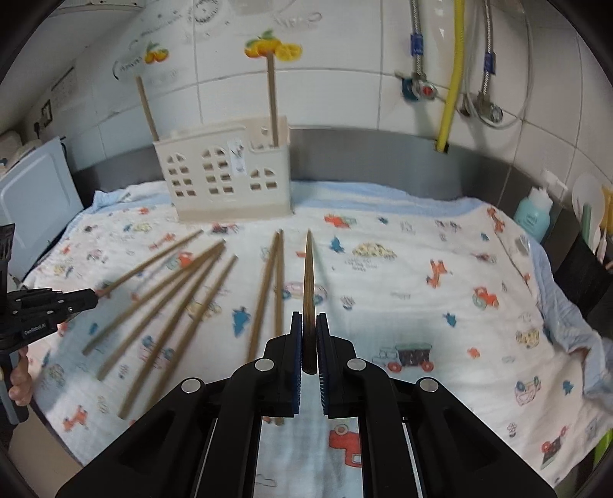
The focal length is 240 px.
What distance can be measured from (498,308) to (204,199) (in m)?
0.422

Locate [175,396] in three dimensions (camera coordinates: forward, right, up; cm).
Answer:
(5.9, -4.3, -4.5)

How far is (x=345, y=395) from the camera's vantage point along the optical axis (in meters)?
0.070

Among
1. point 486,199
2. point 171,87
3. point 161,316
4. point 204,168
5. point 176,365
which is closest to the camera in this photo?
point 176,365

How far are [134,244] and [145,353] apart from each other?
0.211 meters

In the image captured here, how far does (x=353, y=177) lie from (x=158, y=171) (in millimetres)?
415

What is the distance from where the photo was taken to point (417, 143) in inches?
13.59

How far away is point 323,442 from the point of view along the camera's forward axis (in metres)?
0.134

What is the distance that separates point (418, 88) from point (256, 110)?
0.912 ft

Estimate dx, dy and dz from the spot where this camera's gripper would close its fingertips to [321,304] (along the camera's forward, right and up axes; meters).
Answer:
(0.102, 0.015, -0.007)

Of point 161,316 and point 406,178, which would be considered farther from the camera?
point 406,178

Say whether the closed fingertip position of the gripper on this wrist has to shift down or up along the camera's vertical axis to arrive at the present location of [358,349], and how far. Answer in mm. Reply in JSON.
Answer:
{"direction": "down", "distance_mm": 41}

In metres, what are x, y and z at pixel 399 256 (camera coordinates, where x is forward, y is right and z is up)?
(0.279, 0.116, 0.006)

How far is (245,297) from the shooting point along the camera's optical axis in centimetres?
23.7

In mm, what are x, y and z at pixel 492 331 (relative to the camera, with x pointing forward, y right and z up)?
(188, 202, -77)

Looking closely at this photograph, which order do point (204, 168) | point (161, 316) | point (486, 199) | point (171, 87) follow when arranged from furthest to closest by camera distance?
point (486, 199) > point (171, 87) > point (204, 168) > point (161, 316)

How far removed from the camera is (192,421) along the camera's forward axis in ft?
0.176

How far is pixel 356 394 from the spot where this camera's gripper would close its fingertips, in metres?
0.062

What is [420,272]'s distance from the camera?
0.258 metres

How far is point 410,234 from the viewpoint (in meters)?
0.310

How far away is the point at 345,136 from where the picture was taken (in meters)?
0.360

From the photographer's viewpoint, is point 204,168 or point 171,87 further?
point 171,87

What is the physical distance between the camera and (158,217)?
36.7 centimetres

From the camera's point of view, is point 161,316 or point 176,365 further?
point 161,316

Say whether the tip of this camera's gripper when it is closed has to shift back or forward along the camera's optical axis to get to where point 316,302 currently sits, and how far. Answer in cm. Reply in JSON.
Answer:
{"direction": "forward", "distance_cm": 10.4}

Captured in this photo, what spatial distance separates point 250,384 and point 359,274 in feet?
0.681

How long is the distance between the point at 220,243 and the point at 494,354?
0.354m
